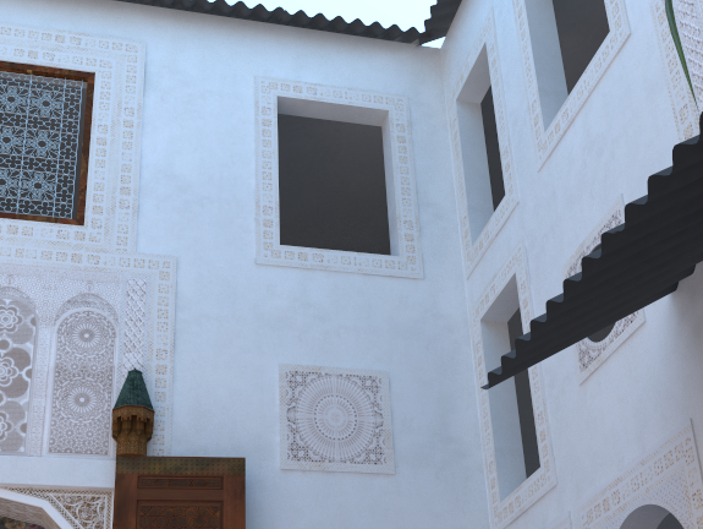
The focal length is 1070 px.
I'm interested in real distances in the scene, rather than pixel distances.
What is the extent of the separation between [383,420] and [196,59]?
7.63 feet

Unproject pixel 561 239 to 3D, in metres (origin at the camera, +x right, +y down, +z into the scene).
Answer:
(0.90, -0.10, 4.61)

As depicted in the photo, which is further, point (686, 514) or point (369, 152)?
point (369, 152)

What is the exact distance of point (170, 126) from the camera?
582 centimetres

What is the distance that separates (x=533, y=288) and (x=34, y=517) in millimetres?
2471

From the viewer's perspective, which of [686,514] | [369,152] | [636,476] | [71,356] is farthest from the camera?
[369,152]

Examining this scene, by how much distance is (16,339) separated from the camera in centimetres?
496

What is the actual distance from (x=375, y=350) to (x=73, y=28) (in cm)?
244

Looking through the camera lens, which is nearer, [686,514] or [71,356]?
[686,514]

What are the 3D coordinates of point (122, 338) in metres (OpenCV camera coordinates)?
(-1.09, 0.35, 5.09)

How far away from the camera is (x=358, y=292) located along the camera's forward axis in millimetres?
5564

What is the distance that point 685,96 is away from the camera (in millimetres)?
3745

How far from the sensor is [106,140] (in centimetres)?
566

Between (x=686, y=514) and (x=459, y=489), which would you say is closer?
(x=686, y=514)

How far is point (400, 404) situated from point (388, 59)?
223cm

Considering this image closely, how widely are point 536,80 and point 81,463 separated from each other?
2.71 meters

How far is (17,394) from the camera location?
482cm

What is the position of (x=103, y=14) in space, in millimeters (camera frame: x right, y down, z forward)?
(-1372, -1372, 6101)

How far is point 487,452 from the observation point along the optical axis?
518 cm

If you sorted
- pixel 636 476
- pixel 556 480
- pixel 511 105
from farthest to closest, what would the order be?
pixel 511 105 → pixel 556 480 → pixel 636 476

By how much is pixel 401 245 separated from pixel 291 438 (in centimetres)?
131

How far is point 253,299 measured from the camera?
5389 millimetres

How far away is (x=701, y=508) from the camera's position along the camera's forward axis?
11.0 feet
